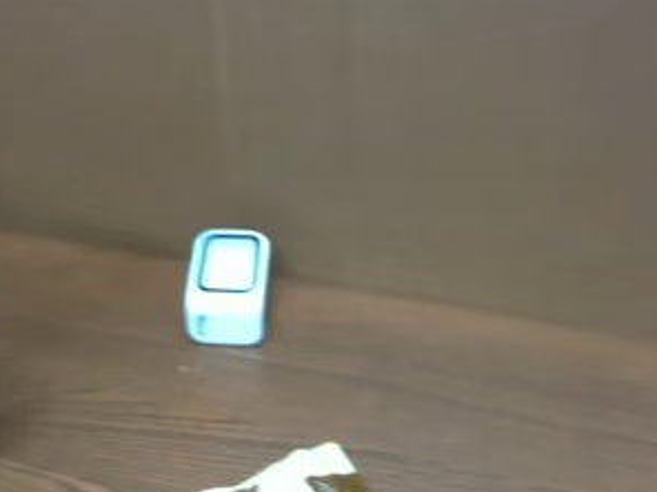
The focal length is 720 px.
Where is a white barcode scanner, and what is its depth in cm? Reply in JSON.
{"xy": [225, 293], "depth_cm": 84.3}
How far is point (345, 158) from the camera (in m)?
0.837
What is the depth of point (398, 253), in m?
0.899
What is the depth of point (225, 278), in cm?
85.4
